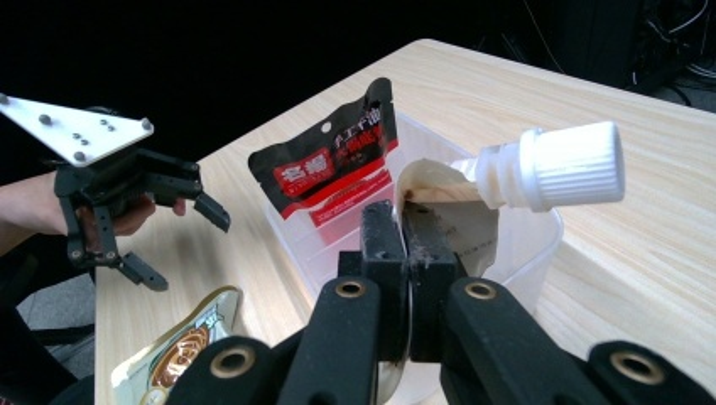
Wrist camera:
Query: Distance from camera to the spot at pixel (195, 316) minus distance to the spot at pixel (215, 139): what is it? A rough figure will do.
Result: Around -31 inches
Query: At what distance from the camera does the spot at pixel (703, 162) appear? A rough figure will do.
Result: Around 12 inches
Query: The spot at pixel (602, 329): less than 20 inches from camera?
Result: Yes
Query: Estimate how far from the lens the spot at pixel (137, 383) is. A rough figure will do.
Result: Around 12 inches
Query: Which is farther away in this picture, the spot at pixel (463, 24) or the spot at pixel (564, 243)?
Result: The spot at pixel (463, 24)
